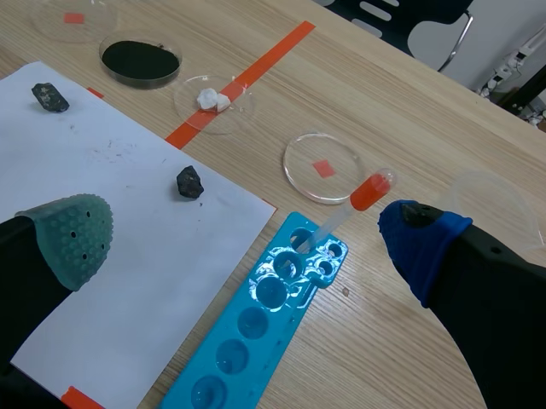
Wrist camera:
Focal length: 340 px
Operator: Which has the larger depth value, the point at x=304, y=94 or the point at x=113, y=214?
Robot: the point at x=304, y=94
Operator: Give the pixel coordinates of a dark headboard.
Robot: dark headboard not found
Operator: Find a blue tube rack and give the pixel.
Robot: x=257, y=319
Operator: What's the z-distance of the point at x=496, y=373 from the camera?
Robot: 7.2 cm
